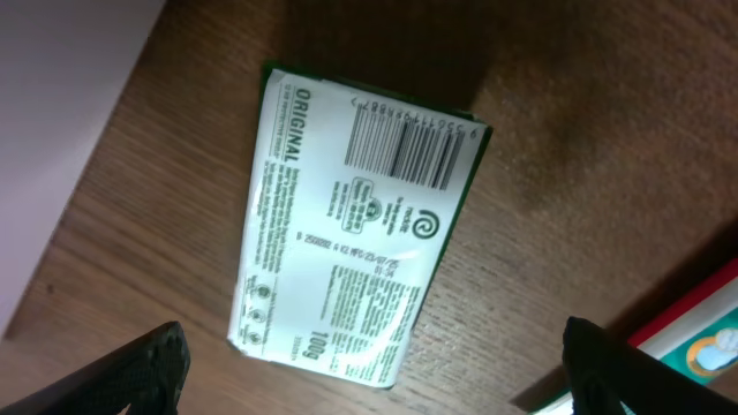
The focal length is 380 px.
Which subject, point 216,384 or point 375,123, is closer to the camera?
point 375,123

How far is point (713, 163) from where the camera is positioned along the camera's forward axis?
0.110 metres

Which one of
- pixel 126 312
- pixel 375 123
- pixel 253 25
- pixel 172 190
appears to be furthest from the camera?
pixel 126 312

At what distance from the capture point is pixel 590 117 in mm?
108

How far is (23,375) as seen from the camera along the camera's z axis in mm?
167

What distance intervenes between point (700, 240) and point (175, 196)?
174 mm

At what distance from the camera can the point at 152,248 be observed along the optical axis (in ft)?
0.451

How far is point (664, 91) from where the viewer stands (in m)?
0.104

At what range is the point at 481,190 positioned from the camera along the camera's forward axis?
119mm

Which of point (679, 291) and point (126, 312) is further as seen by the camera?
point (126, 312)

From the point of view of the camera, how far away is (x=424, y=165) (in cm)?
8.9

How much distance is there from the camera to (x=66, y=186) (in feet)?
0.411

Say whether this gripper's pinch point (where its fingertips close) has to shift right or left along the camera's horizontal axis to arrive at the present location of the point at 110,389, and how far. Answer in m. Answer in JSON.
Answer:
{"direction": "left", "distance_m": 0.047}

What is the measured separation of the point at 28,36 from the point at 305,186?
0.333 feet

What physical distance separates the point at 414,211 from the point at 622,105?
0.070 metres

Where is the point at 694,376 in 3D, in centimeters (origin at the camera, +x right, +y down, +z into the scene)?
(10.2, 5.3, 11.5)

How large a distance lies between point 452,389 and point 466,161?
0.102 metres

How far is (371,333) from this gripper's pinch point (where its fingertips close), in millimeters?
12

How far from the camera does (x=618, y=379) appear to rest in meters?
0.074

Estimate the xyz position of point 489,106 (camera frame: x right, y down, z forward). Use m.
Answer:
(0.036, -0.029, 0.110)

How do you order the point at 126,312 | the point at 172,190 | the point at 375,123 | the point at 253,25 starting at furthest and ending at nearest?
the point at 126,312
the point at 172,190
the point at 253,25
the point at 375,123

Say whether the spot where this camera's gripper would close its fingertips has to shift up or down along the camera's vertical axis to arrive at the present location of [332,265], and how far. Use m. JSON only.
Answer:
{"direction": "up", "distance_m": 0.019}

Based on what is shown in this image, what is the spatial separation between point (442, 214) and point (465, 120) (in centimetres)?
2.3

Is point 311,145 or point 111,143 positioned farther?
point 111,143

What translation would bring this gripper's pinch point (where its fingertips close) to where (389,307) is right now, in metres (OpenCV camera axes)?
(0.007, -0.007, 0.008)

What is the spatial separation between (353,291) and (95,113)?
9.6cm

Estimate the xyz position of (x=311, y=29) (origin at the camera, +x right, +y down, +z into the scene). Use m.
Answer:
(-0.015, -0.051, 0.107)
